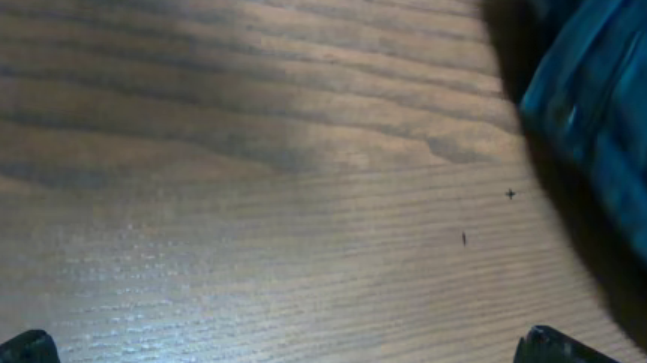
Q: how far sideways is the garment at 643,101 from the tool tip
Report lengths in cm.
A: 15.0 cm right
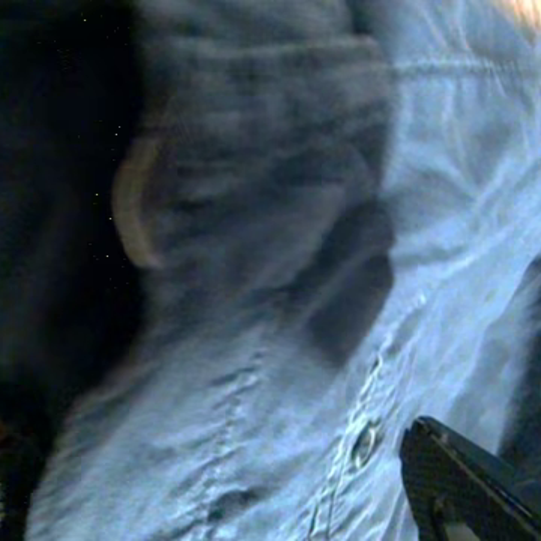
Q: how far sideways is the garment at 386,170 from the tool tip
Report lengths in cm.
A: 4.3 cm right
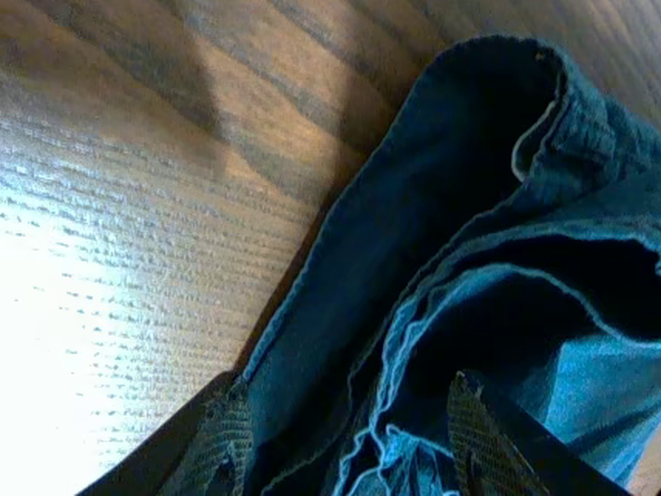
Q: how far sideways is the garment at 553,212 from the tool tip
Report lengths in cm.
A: 5.2 cm right
